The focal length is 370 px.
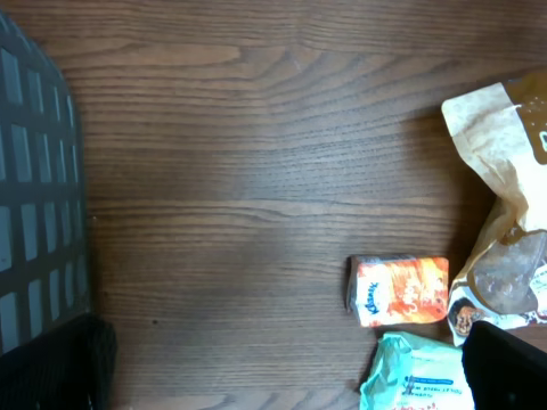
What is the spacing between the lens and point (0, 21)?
16.8 cm

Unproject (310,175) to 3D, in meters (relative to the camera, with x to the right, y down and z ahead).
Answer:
(0.031, -0.024, 0.305)

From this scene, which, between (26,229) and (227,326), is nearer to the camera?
(26,229)

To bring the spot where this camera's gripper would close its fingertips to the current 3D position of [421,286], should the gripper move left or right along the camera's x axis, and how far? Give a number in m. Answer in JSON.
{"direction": "right", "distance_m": 0.114}

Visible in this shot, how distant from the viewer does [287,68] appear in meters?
0.300

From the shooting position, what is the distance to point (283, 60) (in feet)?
0.983

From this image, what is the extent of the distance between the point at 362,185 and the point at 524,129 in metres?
0.120

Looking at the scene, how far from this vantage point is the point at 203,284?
0.303m

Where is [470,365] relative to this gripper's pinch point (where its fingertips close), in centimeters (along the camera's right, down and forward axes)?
(4.8, 0.7, -0.3)

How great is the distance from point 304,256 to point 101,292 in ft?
0.540

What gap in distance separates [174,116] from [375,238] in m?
0.192

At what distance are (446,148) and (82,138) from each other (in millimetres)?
296

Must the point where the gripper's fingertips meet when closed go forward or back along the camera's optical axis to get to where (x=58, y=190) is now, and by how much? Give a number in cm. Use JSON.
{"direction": "forward", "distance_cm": 12.3}

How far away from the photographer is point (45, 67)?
0.216 m

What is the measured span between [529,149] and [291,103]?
0.571 ft

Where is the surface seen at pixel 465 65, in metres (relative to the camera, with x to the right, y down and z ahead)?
(0.165, -0.120, 0.311)

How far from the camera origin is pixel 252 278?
0.305m

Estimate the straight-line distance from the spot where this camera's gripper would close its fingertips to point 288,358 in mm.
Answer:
236

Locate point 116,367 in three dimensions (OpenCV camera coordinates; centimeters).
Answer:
(-12.6, 13.1, 30.1)

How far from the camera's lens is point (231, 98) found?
0.298 metres

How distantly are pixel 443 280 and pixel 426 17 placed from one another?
8.65 inches

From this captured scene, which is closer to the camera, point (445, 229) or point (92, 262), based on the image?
point (92, 262)

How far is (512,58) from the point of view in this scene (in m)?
0.313

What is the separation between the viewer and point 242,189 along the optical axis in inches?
11.88

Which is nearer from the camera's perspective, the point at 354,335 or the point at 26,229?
the point at 26,229
